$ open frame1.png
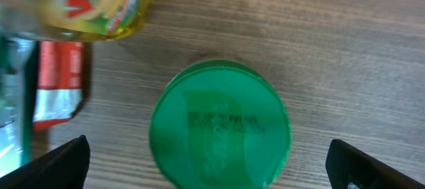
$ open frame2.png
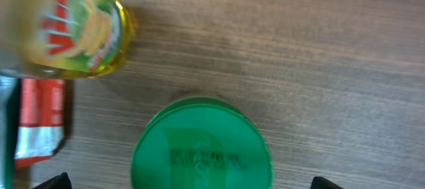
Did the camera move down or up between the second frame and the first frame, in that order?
down

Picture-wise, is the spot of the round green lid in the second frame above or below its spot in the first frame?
below

